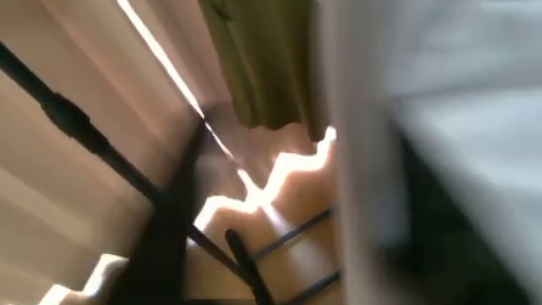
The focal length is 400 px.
Tell me how far into the scene the point at (284, 167) sits, measured from the camera.
~115.2 cm
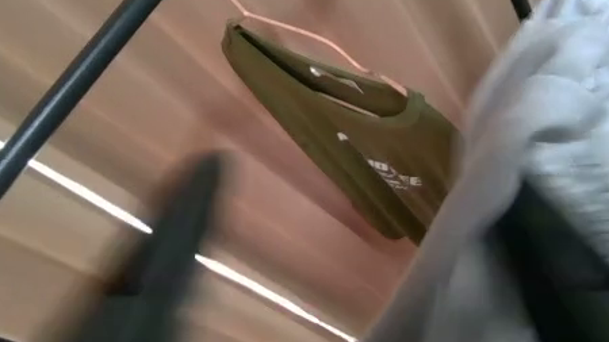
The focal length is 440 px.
Tell me how far into the scene the point at (228, 288) sits, measured from the camera.
~74.7 cm
